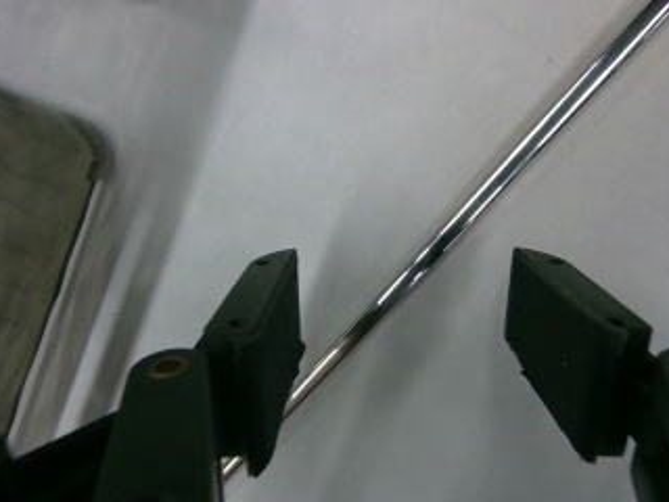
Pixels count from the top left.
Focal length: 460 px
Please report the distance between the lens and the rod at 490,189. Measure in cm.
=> Roughly 12.1 centimeters from the viewpoint.
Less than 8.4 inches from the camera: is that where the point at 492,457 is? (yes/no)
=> yes
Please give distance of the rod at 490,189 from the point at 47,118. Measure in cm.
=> The distance is about 11.1 centimeters.
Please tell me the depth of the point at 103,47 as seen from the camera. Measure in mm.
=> Its depth is about 130 millimeters.
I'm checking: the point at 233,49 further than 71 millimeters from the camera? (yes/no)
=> yes
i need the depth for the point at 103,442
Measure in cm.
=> Its depth is about 6.5 centimeters.
